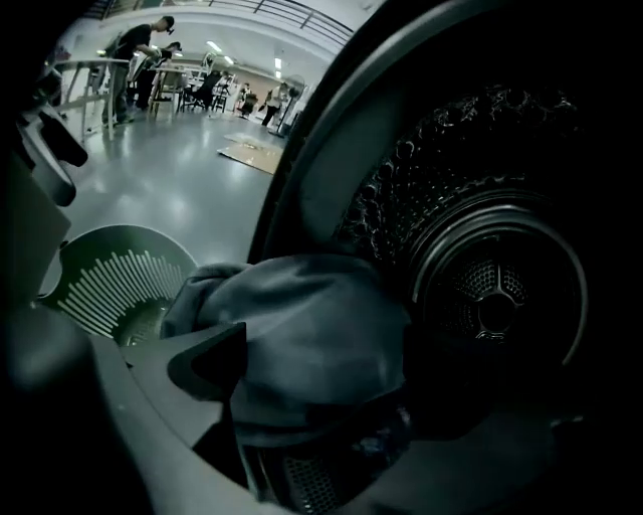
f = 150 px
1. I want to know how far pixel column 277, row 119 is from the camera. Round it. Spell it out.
Three hundred eleven centimetres
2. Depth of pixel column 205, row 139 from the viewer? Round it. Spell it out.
One hundred fourteen centimetres
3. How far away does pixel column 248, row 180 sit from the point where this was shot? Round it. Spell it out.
Ninety-seven centimetres
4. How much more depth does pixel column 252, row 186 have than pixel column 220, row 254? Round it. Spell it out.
Forty-two centimetres
